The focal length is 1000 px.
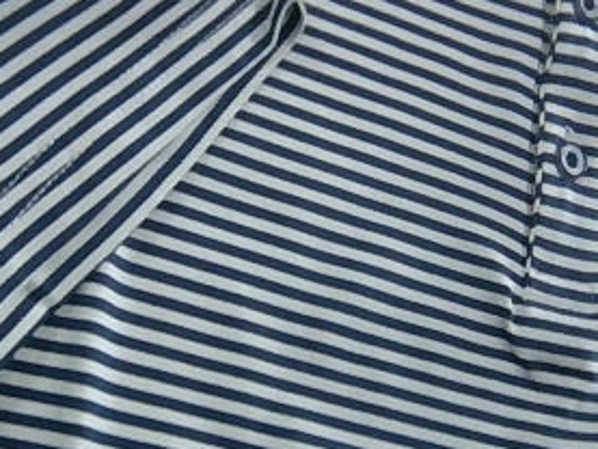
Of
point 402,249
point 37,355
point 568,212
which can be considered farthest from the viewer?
point 568,212

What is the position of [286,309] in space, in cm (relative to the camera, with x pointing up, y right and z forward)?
(-2.3, -0.4, 27.0)

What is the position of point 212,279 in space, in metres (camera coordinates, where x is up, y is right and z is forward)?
(-0.014, -0.023, 0.262)

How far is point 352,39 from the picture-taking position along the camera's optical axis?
29.6 centimetres

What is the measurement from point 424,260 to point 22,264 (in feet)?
0.381

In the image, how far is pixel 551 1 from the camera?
0.327m

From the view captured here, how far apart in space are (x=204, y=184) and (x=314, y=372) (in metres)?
0.058

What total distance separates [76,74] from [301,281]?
81 mm

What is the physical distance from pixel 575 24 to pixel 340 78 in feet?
0.270

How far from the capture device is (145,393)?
24.7 centimetres

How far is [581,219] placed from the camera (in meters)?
0.318

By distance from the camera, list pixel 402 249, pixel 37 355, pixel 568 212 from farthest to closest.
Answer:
1. pixel 568 212
2. pixel 402 249
3. pixel 37 355

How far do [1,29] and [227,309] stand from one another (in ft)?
0.298

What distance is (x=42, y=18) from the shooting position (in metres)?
0.251

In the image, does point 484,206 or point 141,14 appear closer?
point 141,14

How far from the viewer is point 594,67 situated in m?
0.327

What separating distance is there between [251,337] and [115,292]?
3.9 cm

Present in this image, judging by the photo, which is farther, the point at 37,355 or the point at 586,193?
the point at 586,193

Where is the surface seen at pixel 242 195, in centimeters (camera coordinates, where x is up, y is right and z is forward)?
(0.8, -1.5, 27.1)

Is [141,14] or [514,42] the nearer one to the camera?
[141,14]

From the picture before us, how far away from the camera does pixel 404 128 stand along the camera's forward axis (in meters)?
0.298

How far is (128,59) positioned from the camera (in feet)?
0.855

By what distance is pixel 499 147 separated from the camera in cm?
31.3
